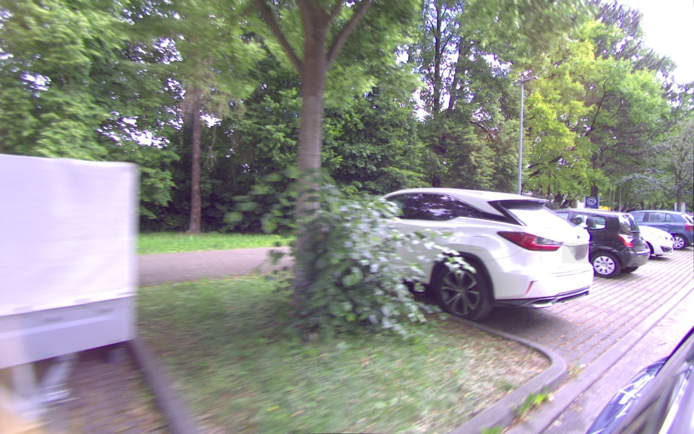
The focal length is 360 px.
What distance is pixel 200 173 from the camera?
15.2 metres

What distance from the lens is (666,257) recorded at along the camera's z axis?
1128 centimetres

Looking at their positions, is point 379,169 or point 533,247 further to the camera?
point 379,169

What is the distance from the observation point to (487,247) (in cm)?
427

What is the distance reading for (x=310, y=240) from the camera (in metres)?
3.83

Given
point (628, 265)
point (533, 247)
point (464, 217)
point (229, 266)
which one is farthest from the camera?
point (628, 265)

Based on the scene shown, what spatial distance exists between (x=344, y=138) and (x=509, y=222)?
1176 centimetres

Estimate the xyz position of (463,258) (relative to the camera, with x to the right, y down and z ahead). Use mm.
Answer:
(1655, 591, 4899)

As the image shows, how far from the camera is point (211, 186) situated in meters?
15.0

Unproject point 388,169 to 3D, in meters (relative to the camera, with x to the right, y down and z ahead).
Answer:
(1.97, -1.79, 15.22)

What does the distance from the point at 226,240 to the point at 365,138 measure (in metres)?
7.76

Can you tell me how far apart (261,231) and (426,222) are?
12.1m

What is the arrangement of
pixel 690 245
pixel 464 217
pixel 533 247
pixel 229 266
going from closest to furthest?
pixel 533 247 < pixel 464 217 < pixel 229 266 < pixel 690 245

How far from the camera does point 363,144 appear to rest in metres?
15.4

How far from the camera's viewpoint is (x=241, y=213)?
10.0ft

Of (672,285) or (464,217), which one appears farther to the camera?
(672,285)

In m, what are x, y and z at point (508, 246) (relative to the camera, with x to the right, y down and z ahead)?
(1.93, 0.37, 4.18)

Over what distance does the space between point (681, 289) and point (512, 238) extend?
546 centimetres

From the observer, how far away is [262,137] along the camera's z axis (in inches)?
575

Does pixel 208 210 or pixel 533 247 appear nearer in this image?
pixel 533 247

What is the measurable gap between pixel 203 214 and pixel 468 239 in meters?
14.4

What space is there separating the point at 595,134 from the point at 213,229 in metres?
27.2

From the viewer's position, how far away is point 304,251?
405cm
